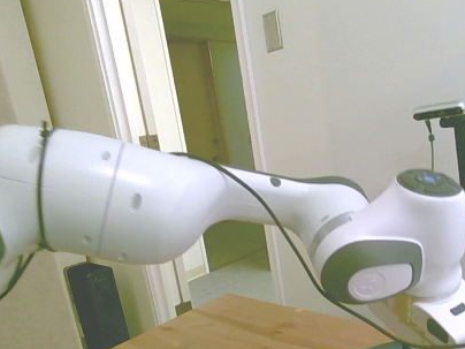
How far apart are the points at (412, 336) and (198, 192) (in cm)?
35.7
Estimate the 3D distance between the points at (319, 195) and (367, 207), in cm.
7.9
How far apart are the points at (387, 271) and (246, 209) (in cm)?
17.7
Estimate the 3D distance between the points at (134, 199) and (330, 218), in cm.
21.9
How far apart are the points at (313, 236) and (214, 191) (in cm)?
13.3
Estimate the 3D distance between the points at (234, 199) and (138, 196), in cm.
14.6
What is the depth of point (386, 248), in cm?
45.8
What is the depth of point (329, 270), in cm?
46.9
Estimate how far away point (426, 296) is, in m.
0.518
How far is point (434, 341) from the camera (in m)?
0.563
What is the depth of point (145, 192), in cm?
37.3
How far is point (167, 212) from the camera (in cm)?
38.2
